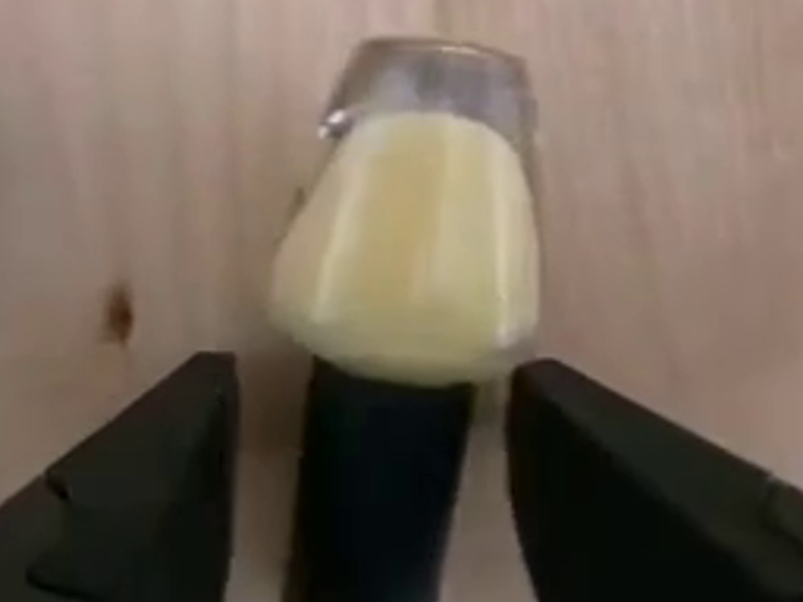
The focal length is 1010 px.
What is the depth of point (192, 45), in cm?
9.6
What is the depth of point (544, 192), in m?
0.099
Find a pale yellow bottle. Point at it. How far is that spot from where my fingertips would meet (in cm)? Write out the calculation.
Where the fingertips would meet: at (364, 390), depth ≈ 10.9 cm
Pale yellow bottle: at (403, 293), depth ≈ 8.4 cm
Ahead = object depth − fingertip depth = 8.4 − 10.9 = -2.5 cm
Right of the fingertips ≈ 0.1 cm
Down from the fingertips ≈ -1.2 cm
Straight-line distance = √(ahead² + right² + down²) = √((-2.5)² + 0.1² + (-1.2)²) = 2.8 cm
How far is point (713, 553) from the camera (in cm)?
6.5
